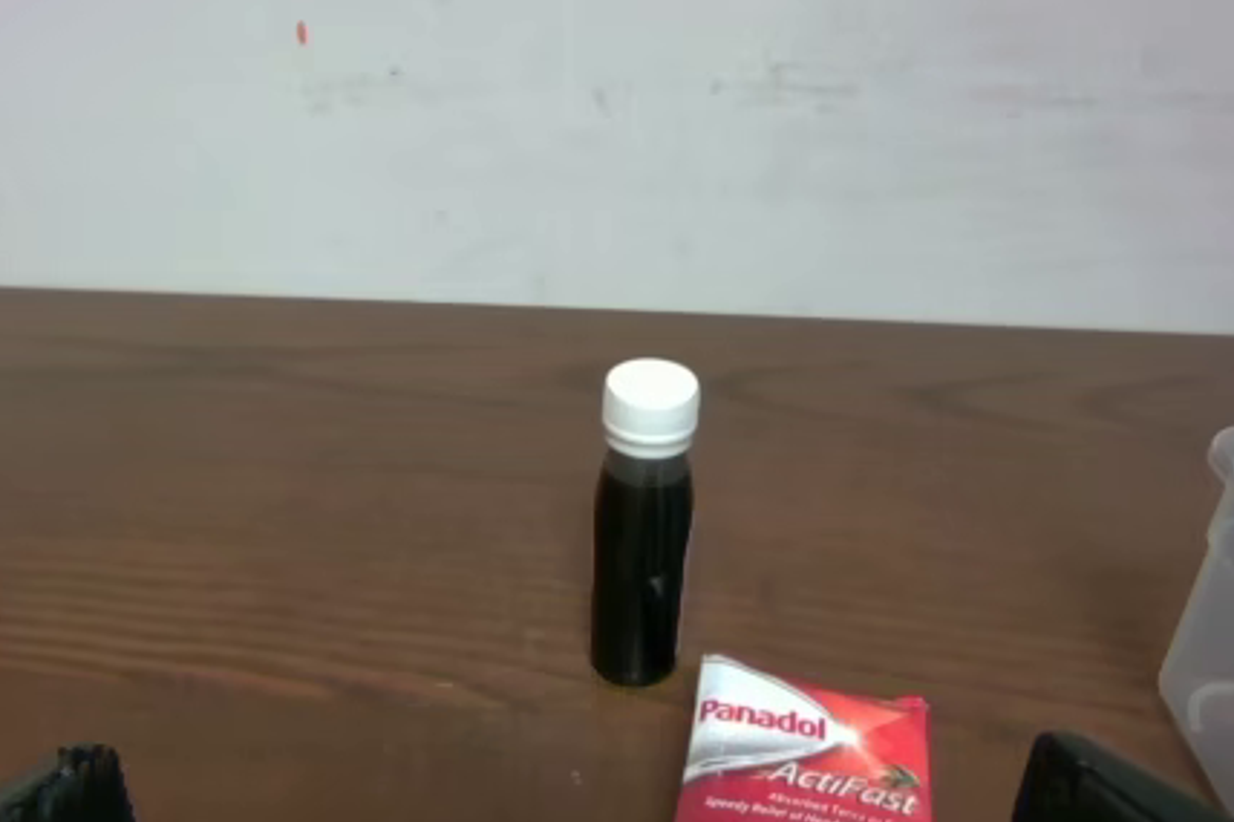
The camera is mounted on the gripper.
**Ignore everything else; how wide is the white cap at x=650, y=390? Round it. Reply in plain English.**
In reality, the white cap at x=650, y=390 is 0.03 m wide.

